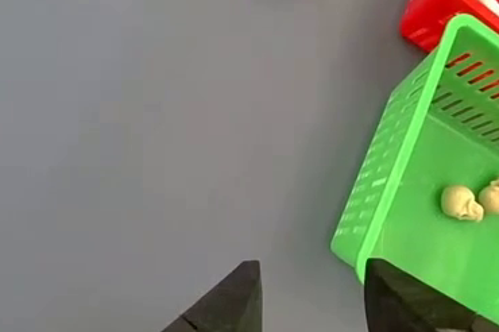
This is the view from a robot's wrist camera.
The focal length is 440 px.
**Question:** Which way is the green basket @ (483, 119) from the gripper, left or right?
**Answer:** Right.

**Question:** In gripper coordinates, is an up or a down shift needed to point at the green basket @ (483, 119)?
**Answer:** Up.

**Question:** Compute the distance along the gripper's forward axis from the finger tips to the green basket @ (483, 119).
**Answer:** About 125mm.

